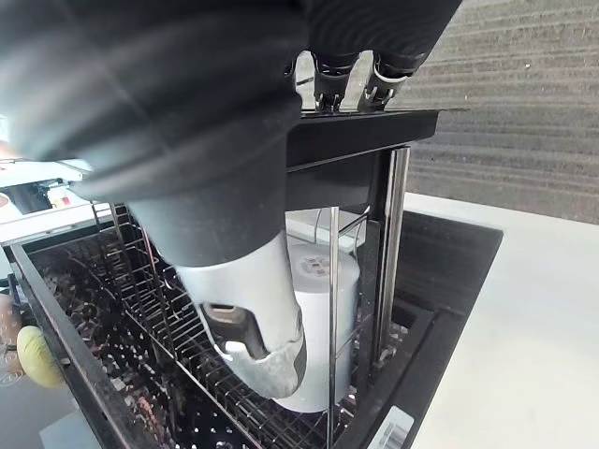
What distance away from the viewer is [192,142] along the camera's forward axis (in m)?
0.048

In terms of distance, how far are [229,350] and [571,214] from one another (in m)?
0.667

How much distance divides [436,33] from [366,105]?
2.95 inches

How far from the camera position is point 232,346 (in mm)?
75

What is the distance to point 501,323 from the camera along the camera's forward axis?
261 millimetres

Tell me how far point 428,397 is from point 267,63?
8.85 inches

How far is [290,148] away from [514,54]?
605mm

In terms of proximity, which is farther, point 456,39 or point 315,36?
point 456,39

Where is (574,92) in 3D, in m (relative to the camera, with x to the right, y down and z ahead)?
(0.451, -0.230, 0.441)

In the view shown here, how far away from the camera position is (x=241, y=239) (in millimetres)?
62

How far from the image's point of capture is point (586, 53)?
1.361 ft

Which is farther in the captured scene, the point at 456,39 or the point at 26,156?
the point at 456,39

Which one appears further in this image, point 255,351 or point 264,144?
point 255,351

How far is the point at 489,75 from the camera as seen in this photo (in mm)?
505

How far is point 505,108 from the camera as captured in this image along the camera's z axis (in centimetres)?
50.6

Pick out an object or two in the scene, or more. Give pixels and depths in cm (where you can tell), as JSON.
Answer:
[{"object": "wire rack", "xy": [188, 334]}, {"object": "dishwasher drawer", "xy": [365, 131], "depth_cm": 11.8}]

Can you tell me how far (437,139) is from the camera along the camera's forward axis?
0.600 m

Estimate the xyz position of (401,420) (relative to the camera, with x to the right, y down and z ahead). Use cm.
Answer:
(6.9, 11.8, 18.0)
